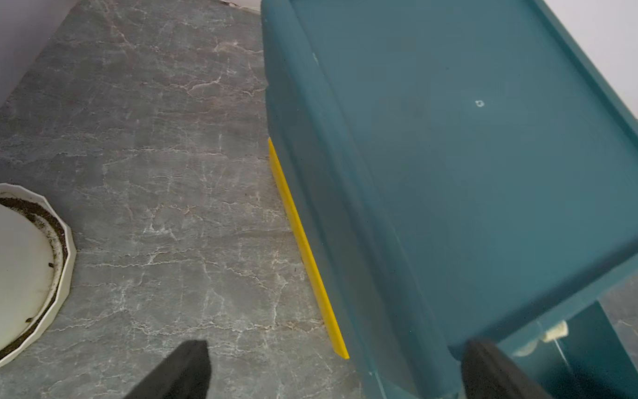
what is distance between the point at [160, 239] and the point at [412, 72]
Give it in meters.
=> 0.299 meters.
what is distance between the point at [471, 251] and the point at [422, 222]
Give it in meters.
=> 0.025 meters.
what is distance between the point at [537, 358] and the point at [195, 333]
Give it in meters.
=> 0.315 meters.
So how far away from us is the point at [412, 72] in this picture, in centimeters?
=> 16.8 centimeters.
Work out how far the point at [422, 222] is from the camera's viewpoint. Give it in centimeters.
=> 14.2 centimeters.
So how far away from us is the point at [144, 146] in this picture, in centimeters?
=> 37.2 centimeters.
